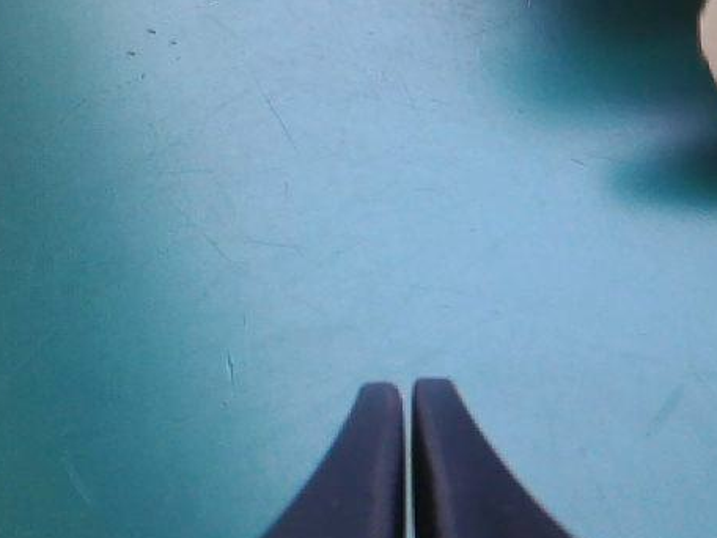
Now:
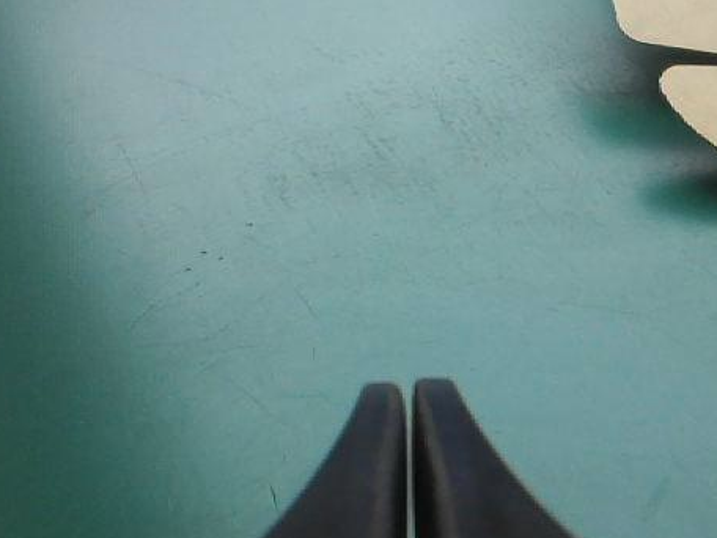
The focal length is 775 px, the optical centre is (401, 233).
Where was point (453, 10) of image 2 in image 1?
out of view
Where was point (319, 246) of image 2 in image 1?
[300, 40]
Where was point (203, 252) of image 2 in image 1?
[151, 31]
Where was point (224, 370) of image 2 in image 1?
[175, 198]
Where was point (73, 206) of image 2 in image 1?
out of view
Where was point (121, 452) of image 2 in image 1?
[49, 292]
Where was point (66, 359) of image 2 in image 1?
out of view
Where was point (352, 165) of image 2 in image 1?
out of view
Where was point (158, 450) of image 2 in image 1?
[93, 295]
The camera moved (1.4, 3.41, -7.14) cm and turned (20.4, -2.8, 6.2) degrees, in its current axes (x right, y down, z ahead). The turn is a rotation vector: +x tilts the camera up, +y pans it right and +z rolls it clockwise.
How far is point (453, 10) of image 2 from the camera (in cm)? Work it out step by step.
Match in image 1: out of view, so can't triangulate
Depth ~ 58.9 cm
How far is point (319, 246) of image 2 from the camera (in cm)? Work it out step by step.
Match in image 1: (300, 40)
Lens distortion: small
Without the rotation = (300, 40) rotated by (-20.4, 2.8, -6.2) degrees = (335, 330)
Shift in y = 330 - 246 = 84 px
Pixels from centre = 330 - 233 = 97 px
Depth = (focal length * move down - pixels from centre * move ahead) / shift = (775 * 3.41 - 97 * (-7.14)) / 84 = (2642.75 - (-692.58)) / 84 = 3335.33 / 84 = 39.7 cm
